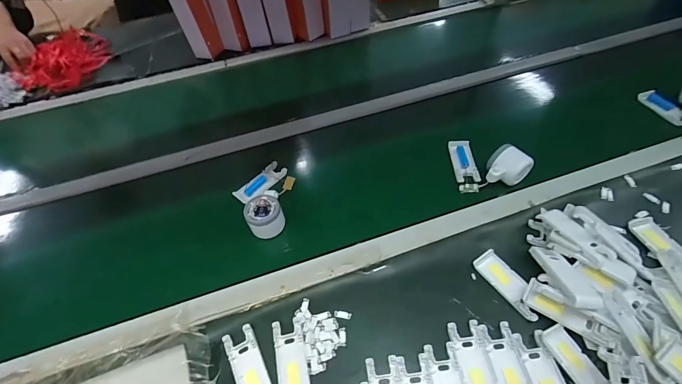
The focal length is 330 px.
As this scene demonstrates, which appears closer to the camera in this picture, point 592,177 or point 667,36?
point 592,177

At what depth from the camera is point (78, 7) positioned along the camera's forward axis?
4.975 feet

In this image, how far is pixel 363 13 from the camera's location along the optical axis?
0.943 metres

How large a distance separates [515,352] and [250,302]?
0.366m

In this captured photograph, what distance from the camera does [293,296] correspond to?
48.8cm

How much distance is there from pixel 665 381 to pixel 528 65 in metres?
0.661

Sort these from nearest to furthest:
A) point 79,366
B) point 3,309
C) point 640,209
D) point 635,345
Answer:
point 635,345 < point 79,366 < point 640,209 < point 3,309

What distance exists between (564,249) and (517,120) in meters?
0.501

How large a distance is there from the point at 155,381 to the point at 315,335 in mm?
213

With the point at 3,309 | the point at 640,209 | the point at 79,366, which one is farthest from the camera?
the point at 3,309

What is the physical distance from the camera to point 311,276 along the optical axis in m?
0.505

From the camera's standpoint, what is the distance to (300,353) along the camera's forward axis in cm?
43.8

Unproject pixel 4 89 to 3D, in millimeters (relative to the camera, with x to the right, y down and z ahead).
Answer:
(-893, -271, 873)

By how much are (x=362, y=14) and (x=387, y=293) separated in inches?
31.71

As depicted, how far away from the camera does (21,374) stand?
1.427ft

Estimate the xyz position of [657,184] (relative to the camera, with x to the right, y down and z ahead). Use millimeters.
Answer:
(522, -13, 541)

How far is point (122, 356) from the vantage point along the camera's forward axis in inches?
17.42

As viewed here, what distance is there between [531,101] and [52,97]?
125.2 centimetres

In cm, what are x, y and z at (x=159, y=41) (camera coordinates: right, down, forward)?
(-56.2, -46.6, 101.6)

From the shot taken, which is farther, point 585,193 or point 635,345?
point 585,193

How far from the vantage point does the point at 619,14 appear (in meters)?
1.054

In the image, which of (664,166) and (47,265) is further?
(47,265)

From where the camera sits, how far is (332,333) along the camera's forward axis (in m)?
0.454
